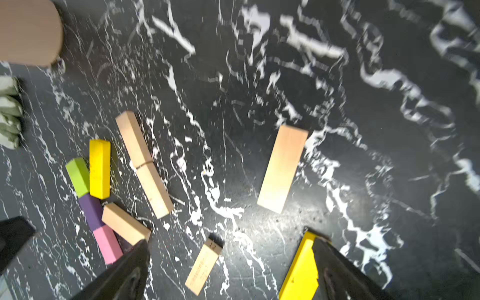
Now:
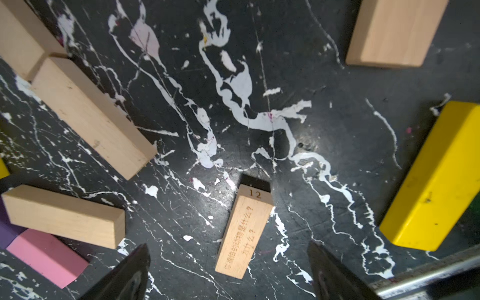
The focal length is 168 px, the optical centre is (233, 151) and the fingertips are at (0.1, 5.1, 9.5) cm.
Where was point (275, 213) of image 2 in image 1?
[223, 261]
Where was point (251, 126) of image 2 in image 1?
[217, 212]
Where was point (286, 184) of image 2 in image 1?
[230, 246]
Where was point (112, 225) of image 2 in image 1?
[143, 237]
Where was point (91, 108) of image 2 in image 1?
[153, 184]
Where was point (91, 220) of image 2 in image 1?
[134, 231]
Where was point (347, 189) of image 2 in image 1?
[261, 260]
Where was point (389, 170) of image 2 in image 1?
[282, 257]
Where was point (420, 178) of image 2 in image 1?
[292, 267]
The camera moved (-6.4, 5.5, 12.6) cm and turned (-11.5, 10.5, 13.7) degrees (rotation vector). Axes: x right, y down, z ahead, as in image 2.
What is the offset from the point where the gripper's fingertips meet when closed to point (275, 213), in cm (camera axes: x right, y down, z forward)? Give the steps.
In image 1: (223, 261)
Lens distortion: small, but non-square pixels can throw off triangulation
Depth ≈ 13.6 cm
Right of the camera ≈ 3.5 cm
Down from the camera ≈ 4.6 cm
From the fingertips = (right, down, depth) - fingertips = (3.5, 4.6, 13.6) - (0.1, 5.1, 9.5) = (3.4, -0.5, 4.1) cm
Between the fingers? no
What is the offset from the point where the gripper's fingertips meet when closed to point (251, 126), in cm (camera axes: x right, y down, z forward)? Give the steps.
In image 1: (217, 212)
Lens distortion: small, but non-square pixels can throw off triangulation
Depth ≈ 11.3 cm
Right of the camera = (x - centre x) * depth / focal length = (251 - 233) * 11.3 / 168 = 1.2 cm
Down from the camera = (y - centre y) * depth / focal length = (126 - 151) * 11.3 / 168 = -1.7 cm
From the fingertips = (right, down, depth) - fingertips = (1.2, -1.7, 11.3) - (0.1, 5.1, 9.5) = (1.1, -6.8, 1.8) cm
Between the fingers? no
